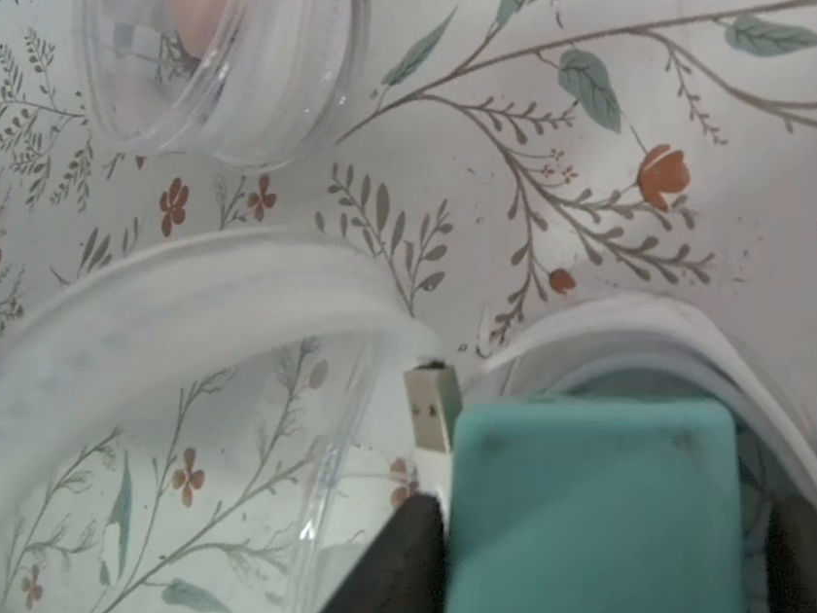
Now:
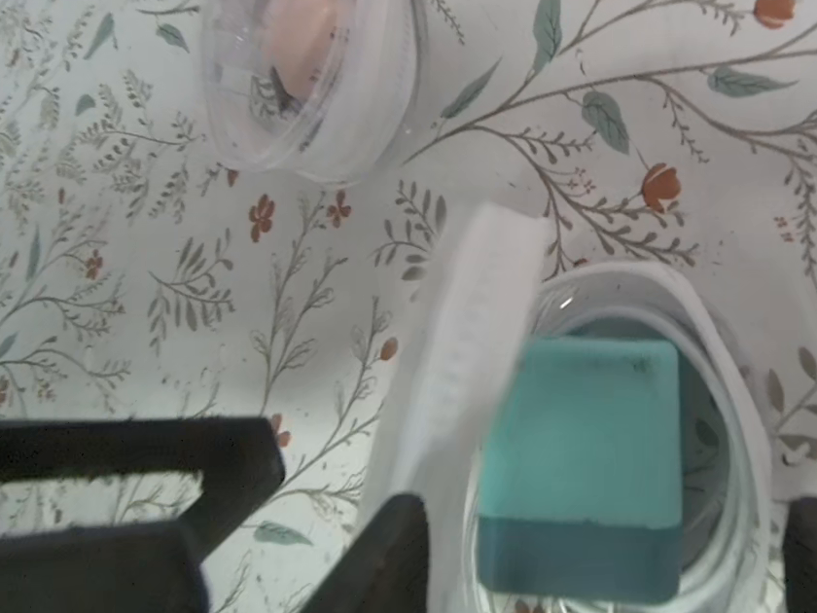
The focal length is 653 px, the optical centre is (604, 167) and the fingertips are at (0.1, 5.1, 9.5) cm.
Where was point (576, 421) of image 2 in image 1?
[590, 532]
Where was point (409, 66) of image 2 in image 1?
[342, 19]
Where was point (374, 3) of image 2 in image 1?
out of view
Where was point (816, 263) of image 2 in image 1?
out of view
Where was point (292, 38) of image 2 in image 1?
out of view
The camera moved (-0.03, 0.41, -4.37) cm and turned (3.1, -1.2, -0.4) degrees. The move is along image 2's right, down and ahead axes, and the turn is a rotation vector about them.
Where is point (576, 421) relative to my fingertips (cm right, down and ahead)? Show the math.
Match in image 1: (590, 532)
Lens distortion: small
With the camera's turn undone = (590, 532) rotated by (-3.1, 1.2, 0.4) degrees = (601, 580)
Shift in y = 580 - 421 = 159 px
Pixels from centre = 580 - 167 = 413 px
Depth = (focal length * move down - pixels from centre * move ahead) / shift = (653 * 0.41 - 413 * (-4.37)) / 159 = (267.73 - (-1804.81)) / 159 = 2072.54 / 159 = 13.0 cm
Right of the camera: about -0.6 cm
Down from the camera: about 4.7 cm
From the fingertips = (right, down, depth) - fingertips = (-0.6, 4.7, 13.0) - (0.1, 5.1, 9.5) = (-0.7, -0.4, 3.5) cm
Would closing now pinch that exact spot? no
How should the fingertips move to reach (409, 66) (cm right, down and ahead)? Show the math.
Match in image 1: (342, 19)
Lens distortion: small
With the camera's turn undone = (342, 19) rotated by (-3.1, 1.2, 0.4) degrees = (361, 55)
Shift in x = 361 - 409 = -48 px
Pixels from centre = 361 - 604 = -243 px
Depth = (focal length * move right - pixels from centre * move ahead) / shift = (653 * (-0.03) - (-243) * (-4.37)) / (-48) = (-19.59 - 1061.91) / (-48) = -1081.5 / (-48) = 22.5 cm
Right of the camera: about -6.7 cm
Down from the camera: about -3.2 cm
From the fingertips = (right, down, depth) - fingertips = (-6.7, -3.2, 22.5) - (0.1, 5.1, 9.5) = (-6.8, -8.3, 13.0) cm
Would closing now pinch that exact spot? no
